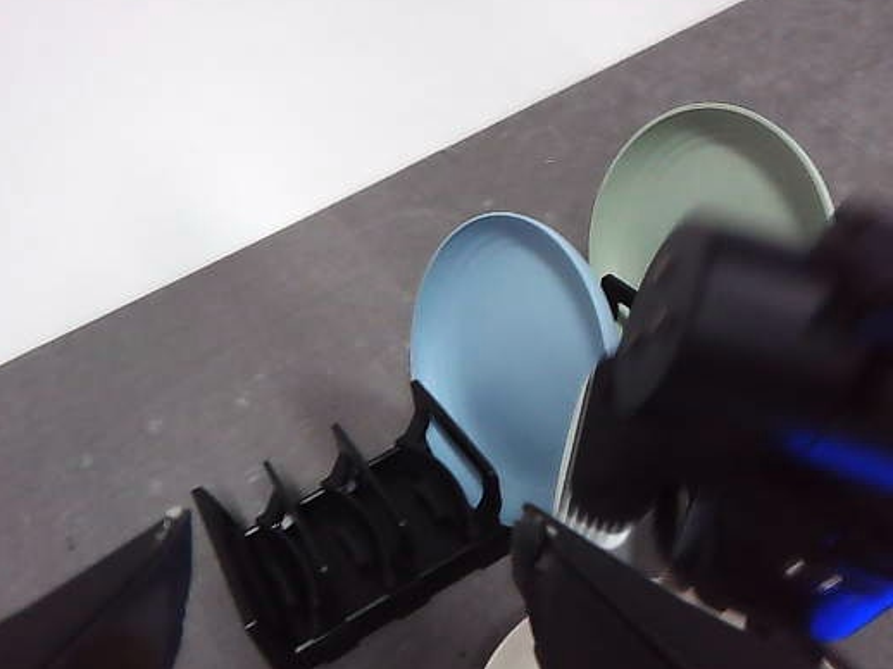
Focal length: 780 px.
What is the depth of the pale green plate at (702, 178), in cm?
53.6
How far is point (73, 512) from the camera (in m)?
0.653
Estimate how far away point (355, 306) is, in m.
0.759
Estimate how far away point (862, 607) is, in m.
0.226
